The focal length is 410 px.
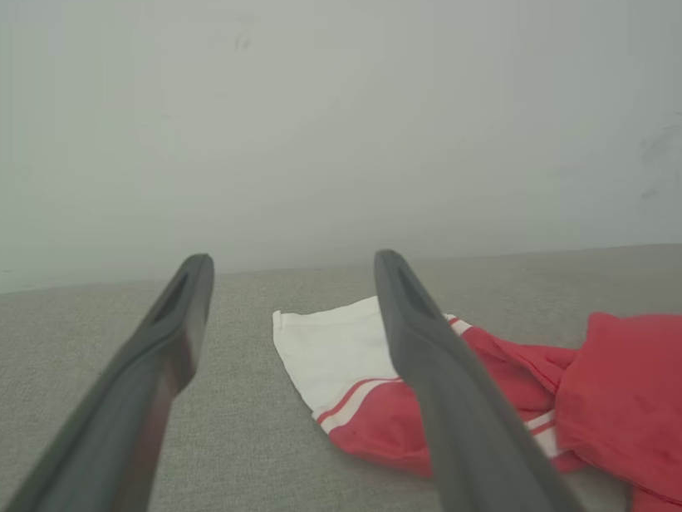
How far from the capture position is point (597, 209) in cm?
77.1

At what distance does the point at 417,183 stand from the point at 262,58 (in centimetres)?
30.1

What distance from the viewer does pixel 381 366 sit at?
12.67 inches

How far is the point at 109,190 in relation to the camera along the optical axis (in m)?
0.55

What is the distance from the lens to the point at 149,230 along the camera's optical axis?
1.937 ft

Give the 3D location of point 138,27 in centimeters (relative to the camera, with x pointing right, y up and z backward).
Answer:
(-25.4, 28.7, -47.5)

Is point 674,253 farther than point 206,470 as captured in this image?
Yes

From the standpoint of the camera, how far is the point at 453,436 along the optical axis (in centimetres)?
6.5

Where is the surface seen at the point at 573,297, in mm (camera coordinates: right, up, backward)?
(240, -43, -437)

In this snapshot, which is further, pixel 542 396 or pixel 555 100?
pixel 555 100

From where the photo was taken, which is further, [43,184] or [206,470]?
[43,184]

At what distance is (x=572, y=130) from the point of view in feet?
2.25

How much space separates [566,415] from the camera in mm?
249

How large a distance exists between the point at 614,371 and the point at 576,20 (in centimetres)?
58.1

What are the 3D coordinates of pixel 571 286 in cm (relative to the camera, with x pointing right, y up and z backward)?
(25.0, -3.3, -45.9)

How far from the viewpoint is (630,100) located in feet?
2.26

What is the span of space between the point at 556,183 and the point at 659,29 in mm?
282

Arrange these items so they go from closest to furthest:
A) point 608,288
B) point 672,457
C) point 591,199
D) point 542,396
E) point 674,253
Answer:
point 672,457 < point 542,396 < point 608,288 < point 674,253 < point 591,199

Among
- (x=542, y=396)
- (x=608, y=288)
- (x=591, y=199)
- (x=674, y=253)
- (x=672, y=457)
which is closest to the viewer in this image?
(x=672, y=457)

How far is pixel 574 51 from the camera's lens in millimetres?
625

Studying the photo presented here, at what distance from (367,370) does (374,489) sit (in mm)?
91

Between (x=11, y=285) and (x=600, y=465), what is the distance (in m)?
0.74

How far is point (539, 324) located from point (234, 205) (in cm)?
42.9
